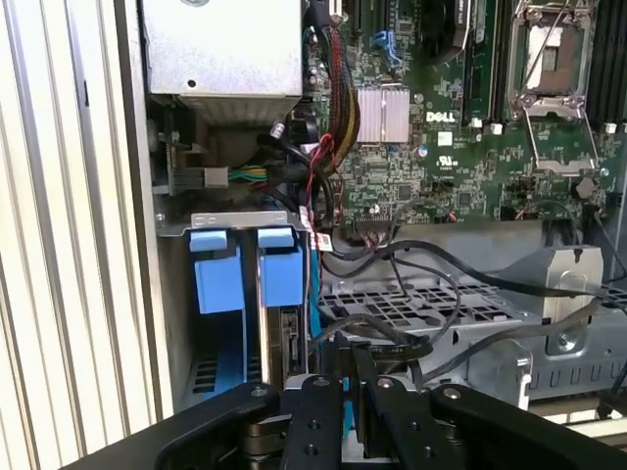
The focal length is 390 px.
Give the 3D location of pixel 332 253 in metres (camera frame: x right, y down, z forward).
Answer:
(0.017, 0.011, 0.333)

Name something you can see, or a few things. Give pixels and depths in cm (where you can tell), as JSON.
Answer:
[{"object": "perforated drive cage", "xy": [421, 305], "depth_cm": 32.1}, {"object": "motherboard", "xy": [441, 117], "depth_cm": 33.0}, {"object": "black wire", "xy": [402, 350]}, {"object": "disk", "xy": [286, 343], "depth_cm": 19.8}]

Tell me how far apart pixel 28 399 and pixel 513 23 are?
0.520 m

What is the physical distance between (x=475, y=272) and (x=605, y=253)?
15.2 cm

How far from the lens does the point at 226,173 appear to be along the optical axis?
23.1cm

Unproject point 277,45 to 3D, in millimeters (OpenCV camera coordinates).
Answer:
(-15, -82, 161)

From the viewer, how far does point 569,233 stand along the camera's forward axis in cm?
38.6

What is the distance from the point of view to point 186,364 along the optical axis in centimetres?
24.8

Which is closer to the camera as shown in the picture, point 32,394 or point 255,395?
point 255,395

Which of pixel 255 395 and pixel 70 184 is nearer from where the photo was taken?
pixel 255 395

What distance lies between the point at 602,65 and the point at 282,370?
0.386 m

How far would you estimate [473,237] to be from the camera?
14.70 inches

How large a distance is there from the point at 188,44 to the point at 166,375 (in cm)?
14.4

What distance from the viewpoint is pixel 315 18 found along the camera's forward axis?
9.38 inches

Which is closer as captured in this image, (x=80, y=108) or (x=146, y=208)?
(x=146, y=208)

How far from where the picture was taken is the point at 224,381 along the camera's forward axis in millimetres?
247

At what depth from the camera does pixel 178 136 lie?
0.189 m

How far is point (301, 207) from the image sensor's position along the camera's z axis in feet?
0.897
